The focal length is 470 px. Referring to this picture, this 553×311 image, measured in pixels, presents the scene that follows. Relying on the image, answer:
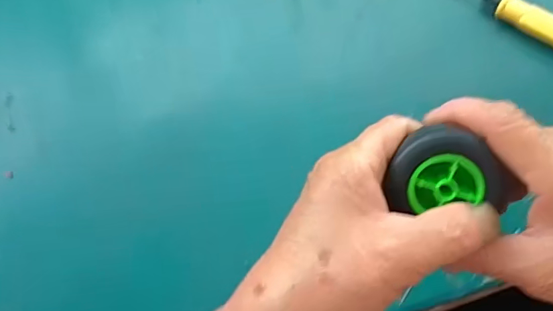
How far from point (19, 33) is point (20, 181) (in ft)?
0.40

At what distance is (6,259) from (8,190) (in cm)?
4.6

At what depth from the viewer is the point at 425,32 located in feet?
1.08

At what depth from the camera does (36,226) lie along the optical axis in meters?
0.35

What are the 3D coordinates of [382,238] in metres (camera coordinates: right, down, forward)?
(0.040, 0.030, 0.168)

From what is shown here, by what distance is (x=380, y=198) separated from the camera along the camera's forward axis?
0.608 ft

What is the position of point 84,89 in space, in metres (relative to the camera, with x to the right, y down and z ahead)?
(-0.128, -0.046, 0.370)

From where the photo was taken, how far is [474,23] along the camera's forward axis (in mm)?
316

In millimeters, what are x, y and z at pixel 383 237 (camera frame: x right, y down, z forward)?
(40, 30, 169)

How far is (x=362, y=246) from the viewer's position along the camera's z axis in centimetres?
16.8

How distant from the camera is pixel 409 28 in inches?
13.08

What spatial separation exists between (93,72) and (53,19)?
68 mm

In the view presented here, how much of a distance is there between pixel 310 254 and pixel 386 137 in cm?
6.0

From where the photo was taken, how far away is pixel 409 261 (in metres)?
0.17

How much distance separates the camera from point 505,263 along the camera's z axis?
0.18 metres

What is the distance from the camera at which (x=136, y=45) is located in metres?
0.37
